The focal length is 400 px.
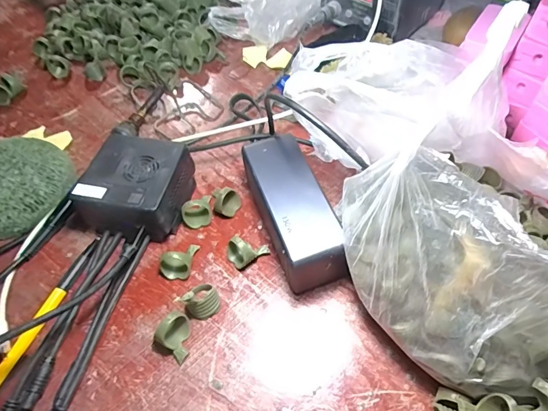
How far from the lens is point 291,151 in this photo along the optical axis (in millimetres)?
349

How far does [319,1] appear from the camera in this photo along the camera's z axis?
0.53 m

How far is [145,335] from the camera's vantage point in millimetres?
321

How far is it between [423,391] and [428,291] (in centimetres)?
9.3

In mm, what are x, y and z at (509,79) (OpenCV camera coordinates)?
(244, -131, 385)

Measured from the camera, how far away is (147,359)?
0.31 m

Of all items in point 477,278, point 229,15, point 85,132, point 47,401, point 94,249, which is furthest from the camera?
point 229,15

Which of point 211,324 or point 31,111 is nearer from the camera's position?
point 211,324

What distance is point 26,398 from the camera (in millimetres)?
295

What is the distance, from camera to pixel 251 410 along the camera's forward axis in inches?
11.09

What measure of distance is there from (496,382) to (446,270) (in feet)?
0.27

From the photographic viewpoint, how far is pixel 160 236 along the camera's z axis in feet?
1.21

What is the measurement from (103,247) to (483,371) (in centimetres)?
31.3

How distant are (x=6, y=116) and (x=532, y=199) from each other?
553mm

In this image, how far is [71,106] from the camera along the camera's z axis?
0.50 m

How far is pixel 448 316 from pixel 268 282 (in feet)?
0.50

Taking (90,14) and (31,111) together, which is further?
(90,14)

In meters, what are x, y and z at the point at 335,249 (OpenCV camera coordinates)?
(0.047, 0.033, 0.291)

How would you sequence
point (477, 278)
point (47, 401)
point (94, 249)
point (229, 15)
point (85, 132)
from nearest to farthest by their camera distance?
point (477, 278), point (47, 401), point (94, 249), point (85, 132), point (229, 15)

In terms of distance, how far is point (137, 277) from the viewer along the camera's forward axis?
0.35 m

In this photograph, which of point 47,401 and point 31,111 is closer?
point 47,401

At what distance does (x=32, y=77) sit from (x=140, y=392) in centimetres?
42.6

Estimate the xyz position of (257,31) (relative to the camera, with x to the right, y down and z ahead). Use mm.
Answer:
(-18, -215, 494)
